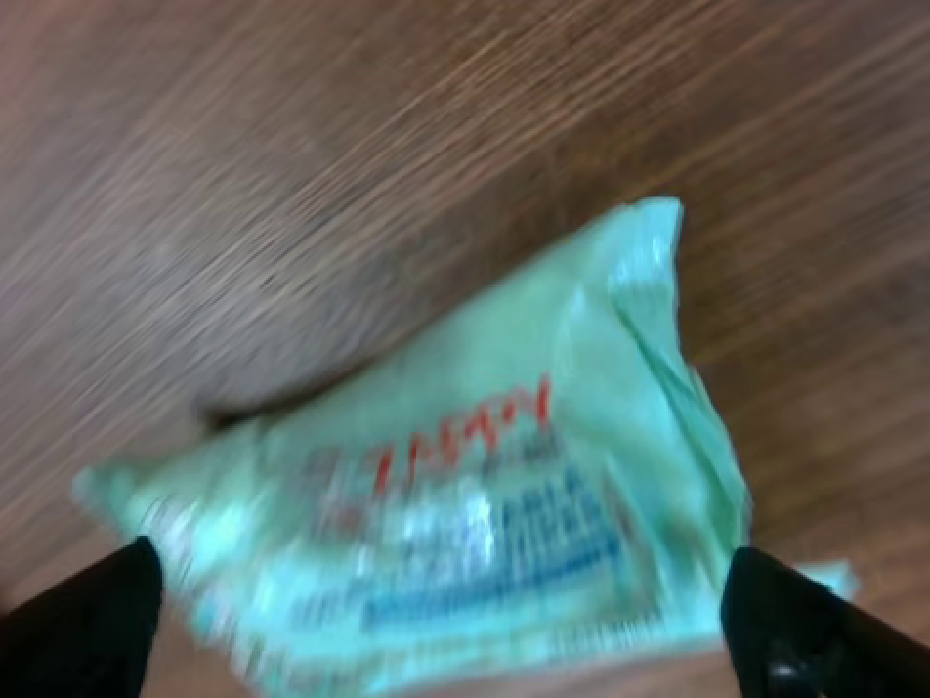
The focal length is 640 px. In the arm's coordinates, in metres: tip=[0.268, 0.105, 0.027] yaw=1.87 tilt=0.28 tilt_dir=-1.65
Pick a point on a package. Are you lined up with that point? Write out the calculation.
Package: at (471, 523)
Where the gripper would land: (473, 496)
Offset right in the image ≈ -0.001 m
Offset up in the image ≈ -0.005 m
Image right, in the arm's axes = (cos(yaw), sin(yaw)) = (cos(1.87), sin(1.87)) = (-0.295, 0.956)
Image up, in the arm's axes = (-sin(yaw), cos(yaw)) = (-0.956, -0.295)
Move = offset right · image right + offset up · image up = -0.001 · (-0.295, 0.956) + (-0.005) · (-0.956, -0.295) = (0.005, 0.001) m
Target = tip + move = (0.268, 0.105) + (0.005, 0.001) = (0.273, 0.106) m
Distance to move = √(0.005² + 0.001²) = 0.005 m
Lined up (within 0.02 m)? 0.005 < 0.02, so yes
